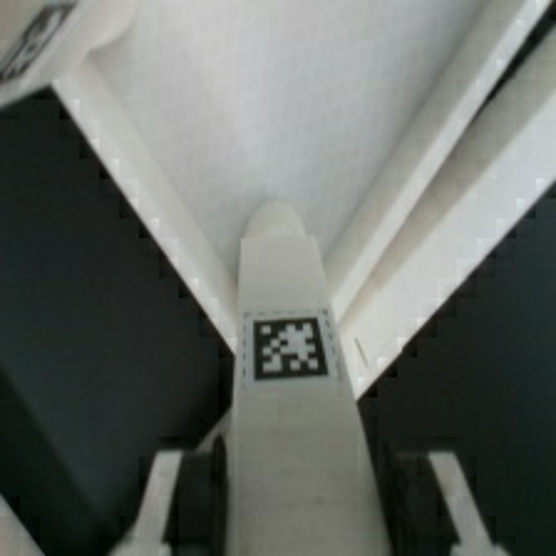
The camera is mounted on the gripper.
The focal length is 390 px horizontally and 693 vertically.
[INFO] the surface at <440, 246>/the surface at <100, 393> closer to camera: surface at <440, 246>
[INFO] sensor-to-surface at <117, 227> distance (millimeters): 188
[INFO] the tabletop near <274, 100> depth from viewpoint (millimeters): 178
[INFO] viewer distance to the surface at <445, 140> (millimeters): 165
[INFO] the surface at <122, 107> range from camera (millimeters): 174
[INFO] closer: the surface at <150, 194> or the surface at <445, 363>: surface at <150, 194>
